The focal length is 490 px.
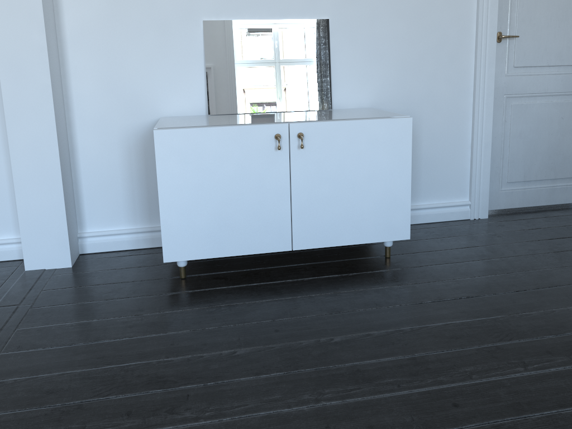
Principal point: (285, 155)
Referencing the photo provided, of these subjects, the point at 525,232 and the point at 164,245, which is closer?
the point at 164,245

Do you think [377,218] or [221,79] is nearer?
[377,218]

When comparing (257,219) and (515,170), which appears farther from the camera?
(515,170)

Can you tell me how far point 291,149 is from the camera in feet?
7.43

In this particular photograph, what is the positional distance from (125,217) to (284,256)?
36.0 inches

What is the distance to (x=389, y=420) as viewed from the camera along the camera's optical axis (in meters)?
1.38

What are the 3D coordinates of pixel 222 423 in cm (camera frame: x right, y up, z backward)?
(-18, -76, -139)

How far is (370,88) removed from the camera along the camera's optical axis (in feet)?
9.40

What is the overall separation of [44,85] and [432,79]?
83.0 inches

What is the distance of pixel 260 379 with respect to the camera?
5.20ft

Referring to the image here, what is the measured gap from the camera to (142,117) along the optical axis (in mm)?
2660

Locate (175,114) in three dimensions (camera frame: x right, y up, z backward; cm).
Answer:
(-60, 23, -269)

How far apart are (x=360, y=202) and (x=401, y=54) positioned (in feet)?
3.30

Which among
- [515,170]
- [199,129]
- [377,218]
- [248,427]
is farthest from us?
[515,170]

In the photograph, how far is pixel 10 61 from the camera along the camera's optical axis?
231 cm

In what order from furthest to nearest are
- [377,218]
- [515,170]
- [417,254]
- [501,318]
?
[515,170], [417,254], [377,218], [501,318]

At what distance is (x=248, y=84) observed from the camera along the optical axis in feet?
8.84

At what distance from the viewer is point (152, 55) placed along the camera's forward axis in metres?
2.61

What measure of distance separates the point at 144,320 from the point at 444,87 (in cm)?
210

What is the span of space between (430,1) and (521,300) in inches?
66.7

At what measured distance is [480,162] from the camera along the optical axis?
3048 millimetres

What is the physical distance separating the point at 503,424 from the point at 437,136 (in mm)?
1883

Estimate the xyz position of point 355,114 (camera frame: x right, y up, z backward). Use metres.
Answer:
(0.90, 0.53, -6.37)
